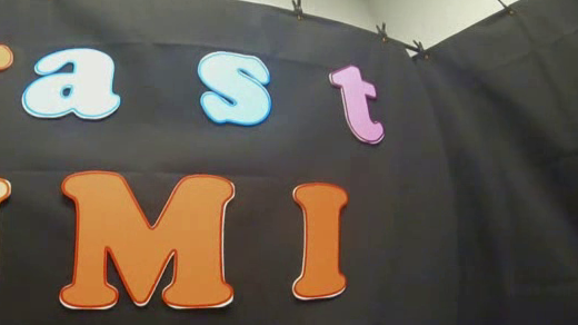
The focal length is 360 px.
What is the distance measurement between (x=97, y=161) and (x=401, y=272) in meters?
0.78

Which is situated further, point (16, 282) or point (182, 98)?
point (182, 98)

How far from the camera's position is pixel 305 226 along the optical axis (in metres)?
0.76

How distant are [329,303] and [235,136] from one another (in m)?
0.47

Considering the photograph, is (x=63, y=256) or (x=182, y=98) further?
(x=182, y=98)

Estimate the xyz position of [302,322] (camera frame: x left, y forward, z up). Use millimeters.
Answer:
(-55, 722, -386)

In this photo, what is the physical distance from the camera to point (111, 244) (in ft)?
1.90

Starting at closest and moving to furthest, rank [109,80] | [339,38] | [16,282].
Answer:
[16,282], [109,80], [339,38]

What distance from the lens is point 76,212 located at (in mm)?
566

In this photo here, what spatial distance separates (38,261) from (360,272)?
707 mm

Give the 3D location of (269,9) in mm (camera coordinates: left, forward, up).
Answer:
(10, 1013, 527)

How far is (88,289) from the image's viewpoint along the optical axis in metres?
0.54

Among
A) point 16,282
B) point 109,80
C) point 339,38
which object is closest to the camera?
point 16,282

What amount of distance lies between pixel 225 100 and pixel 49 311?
2.073ft

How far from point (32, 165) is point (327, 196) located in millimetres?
625

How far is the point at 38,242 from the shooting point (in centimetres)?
52.0

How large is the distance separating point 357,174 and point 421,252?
11.78 inches

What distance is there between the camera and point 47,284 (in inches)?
20.08

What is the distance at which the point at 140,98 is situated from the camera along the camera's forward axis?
2.328ft

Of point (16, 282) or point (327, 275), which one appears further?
point (327, 275)

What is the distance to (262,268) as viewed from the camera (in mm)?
699

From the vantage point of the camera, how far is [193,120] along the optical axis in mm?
734

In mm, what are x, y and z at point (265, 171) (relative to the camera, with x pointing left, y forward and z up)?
(50, 749, -23)
